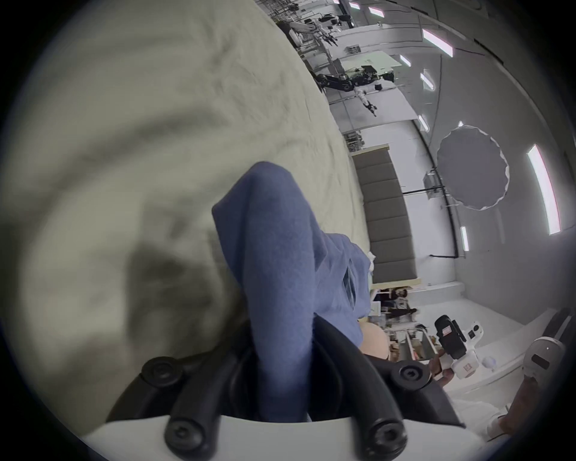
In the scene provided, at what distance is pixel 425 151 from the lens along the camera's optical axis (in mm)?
5529

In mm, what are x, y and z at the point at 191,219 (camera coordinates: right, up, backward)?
(-50, 6, -79)

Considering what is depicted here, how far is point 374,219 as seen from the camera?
1218mm

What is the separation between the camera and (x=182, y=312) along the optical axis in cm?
6.6

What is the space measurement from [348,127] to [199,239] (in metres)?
3.34

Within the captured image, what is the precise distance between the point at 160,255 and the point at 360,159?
161.3 centimetres

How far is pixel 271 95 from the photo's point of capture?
0.580ft

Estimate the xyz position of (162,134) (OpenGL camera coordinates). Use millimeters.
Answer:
(-65, 50, -63)

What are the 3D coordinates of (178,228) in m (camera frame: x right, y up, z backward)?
(-0.054, 0.001, -0.072)

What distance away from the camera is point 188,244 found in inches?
3.00

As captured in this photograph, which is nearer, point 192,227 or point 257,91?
point 192,227

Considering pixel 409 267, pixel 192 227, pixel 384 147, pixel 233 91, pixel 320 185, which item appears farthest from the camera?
pixel 384 147

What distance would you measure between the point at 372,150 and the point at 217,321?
1663 mm

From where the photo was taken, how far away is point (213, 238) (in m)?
0.09

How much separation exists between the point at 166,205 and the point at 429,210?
7519 millimetres

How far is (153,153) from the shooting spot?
0.196 ft

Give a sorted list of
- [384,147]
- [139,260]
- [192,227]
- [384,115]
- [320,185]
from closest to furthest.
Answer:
[139,260], [192,227], [320,185], [384,147], [384,115]

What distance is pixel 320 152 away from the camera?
336mm

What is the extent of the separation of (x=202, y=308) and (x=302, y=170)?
19.8 centimetres

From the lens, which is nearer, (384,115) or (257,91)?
(257,91)

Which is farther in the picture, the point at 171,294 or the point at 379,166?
the point at 379,166

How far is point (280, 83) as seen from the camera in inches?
8.49

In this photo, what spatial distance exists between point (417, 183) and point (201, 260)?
809.6 cm
